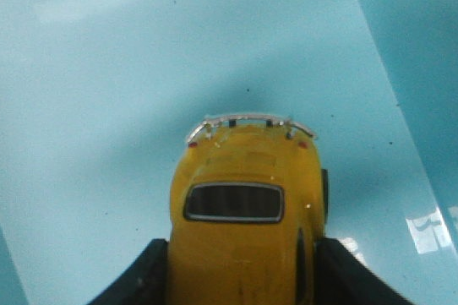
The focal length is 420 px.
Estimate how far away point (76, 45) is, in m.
0.21
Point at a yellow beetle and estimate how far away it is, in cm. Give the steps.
Position in the image: (248, 197)
Edges: (168, 252), (312, 254)
Apparent size = √((312 - 168)² + (254 - 252)²) = 144 px
Physical size ≈ 3.6 cm
Distance from the camera = focal length · physical size / apparent size = 420 · 3.6 / 144 = 10.5 cm
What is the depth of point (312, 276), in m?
0.10
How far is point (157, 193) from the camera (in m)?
0.21
